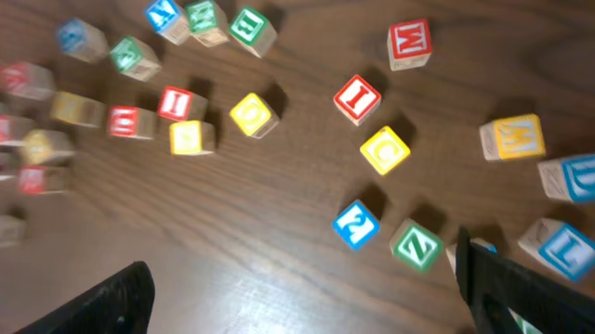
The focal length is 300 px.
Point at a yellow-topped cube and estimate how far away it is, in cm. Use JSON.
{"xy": [385, 149], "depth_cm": 24.8}
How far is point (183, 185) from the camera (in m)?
0.323
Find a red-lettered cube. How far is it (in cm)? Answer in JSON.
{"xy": [410, 41], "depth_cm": 24.6}
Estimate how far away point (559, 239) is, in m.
0.219
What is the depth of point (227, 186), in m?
0.312
